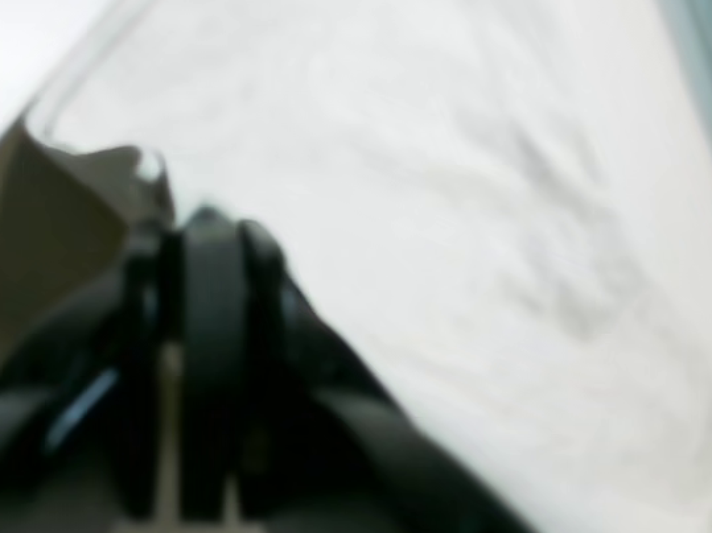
Looking at pixel (437, 0) and pixel (49, 224), the one further back is pixel (437, 0).
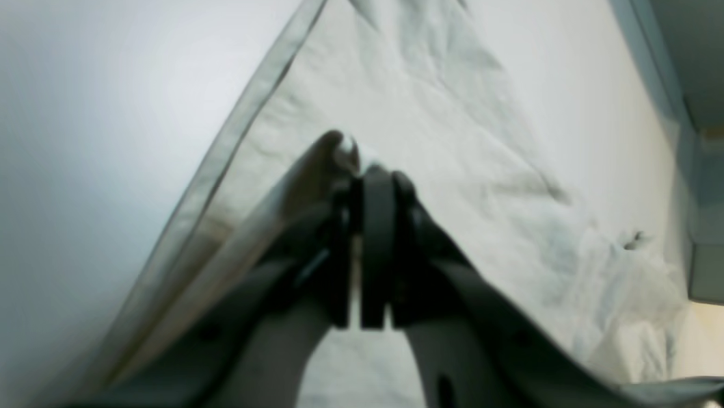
Looking at pixel (326, 100) and pixel (593, 29), the one further back is pixel (593, 29).
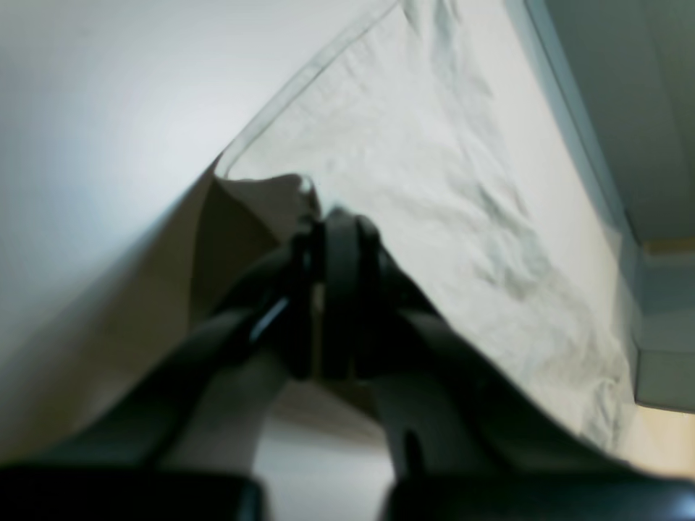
Looking at pixel (30, 228) and pixel (486, 417), the one further back is pixel (30, 228).
